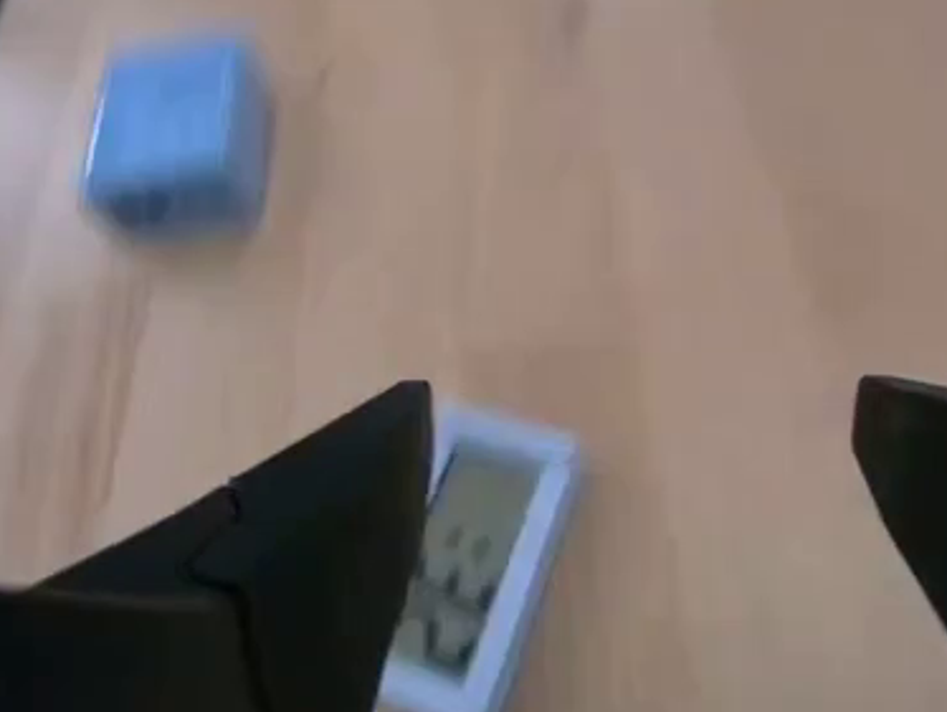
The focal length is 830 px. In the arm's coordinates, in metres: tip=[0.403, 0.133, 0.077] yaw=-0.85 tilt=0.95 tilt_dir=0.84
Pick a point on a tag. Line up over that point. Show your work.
Tag: at (462, 563)
Spot straight below the gripper: (689, 579)
Error right in the image ≈ -0.049 m
Error up in the image ≈ 0.002 m
Image right, in the arm's axes = (cos(yaw), sin(yaw)) = (cos(-0.85), sin(-0.85)) = (0.660, -0.751)
Image up, in the arm's axes = (-sin(yaw), cos(yaw)) = (0.751, 0.660)
Move = error right × image right + error up × image up = -0.049 × (0.660, -0.751) + 0.002 × (0.751, 0.660) = (-0.031, 0.038) m
Target = tip + move = (0.403, 0.133) + (-0.031, 0.038) = (0.372, 0.171) m
Length of the move = √((-0.031)² + 0.038²) = 0.049 m
Lined up before the move (within 0.02 m)? 0.049 ≥ 0.02, so no
